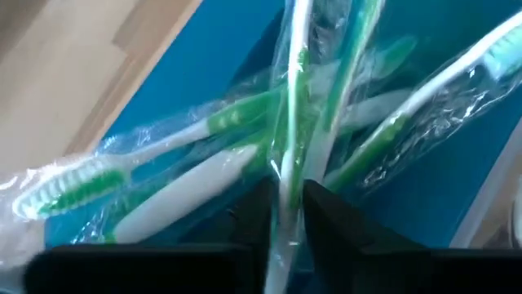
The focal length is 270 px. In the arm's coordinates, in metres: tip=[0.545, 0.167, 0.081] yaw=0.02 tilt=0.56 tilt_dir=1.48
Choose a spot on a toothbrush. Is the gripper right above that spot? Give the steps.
Toothbrush: pixel (495, 52)
Where the gripper would land: (286, 195)
Offset right in the picture ≈ 0.080 m
Offset up in the picture ≈ 0.054 m
Picture right, in the arm's axes = (cos(yaw), sin(yaw)) = (cos(0.02), sin(0.02)) = (1.000, 0.020)
Picture up, in the arm's axes = (-sin(yaw), cos(yaw)) = (-0.020, 1.000)
Move = offset right × picture right + offset up × picture up = 0.080 × (1.000, 0.020) + 0.054 × (-0.020, 1.000) = (0.079, 0.056) m
Target = tip + move = (0.545, 0.167) + (0.079, 0.056) = (0.624, 0.223) m
Distance to move = √(0.079² + 0.056²) = 0.097 m
Lined up (within 0.02 m)? 0.097 ≥ 0.02, so no
